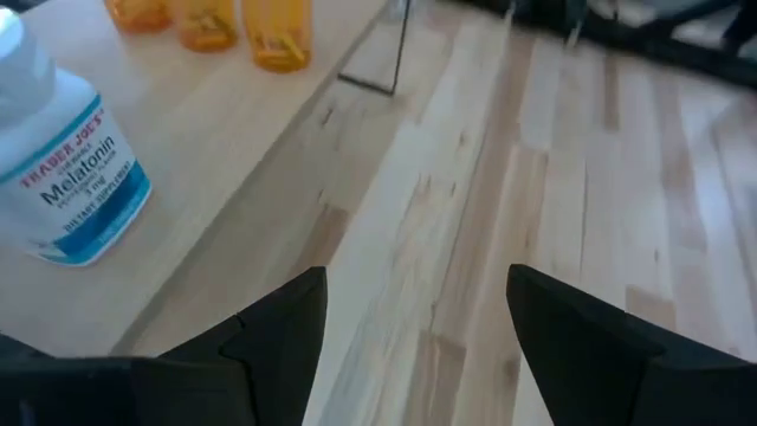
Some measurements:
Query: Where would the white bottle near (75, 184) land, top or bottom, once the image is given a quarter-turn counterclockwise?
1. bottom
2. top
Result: 1
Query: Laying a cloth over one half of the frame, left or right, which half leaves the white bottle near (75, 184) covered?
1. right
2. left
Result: 2
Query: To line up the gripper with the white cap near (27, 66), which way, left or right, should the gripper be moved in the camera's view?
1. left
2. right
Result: 1
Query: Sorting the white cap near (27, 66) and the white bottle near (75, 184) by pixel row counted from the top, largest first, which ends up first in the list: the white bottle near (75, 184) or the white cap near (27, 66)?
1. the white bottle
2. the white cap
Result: 1
